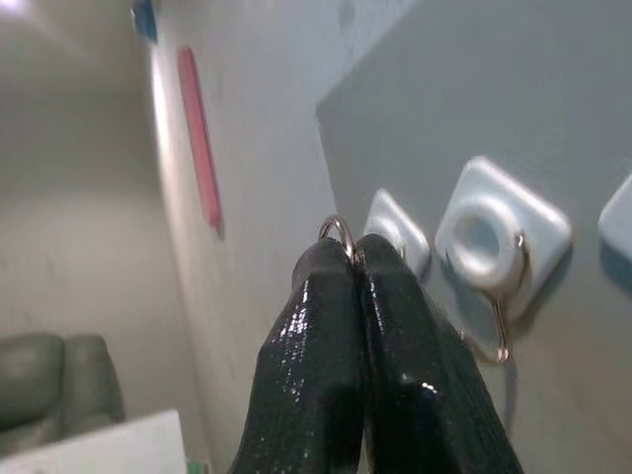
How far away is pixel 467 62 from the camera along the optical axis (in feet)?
0.430

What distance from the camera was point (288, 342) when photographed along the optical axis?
6.3 cm

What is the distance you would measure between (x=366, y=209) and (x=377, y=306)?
139 mm

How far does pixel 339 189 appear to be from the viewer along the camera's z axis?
229mm

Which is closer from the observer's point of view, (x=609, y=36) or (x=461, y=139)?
(x=609, y=36)

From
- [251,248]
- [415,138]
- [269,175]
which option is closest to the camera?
[415,138]

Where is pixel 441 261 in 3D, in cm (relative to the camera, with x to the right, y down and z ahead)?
(4.9, 1.1, 15.7)

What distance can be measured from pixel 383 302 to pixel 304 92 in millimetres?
219

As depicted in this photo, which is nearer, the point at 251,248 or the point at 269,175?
the point at 269,175

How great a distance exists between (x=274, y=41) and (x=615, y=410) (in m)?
0.294

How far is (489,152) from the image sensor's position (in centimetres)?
12.8

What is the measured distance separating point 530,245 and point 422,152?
59mm

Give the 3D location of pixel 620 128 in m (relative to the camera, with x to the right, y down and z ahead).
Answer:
(0.071, -0.024, 0.093)

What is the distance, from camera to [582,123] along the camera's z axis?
0.330 feet

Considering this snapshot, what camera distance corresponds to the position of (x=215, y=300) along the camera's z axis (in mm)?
803

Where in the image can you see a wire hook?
(502, 336)

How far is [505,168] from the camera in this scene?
123 millimetres

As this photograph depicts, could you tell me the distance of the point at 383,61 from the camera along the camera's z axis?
174 mm

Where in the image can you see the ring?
(340,226)
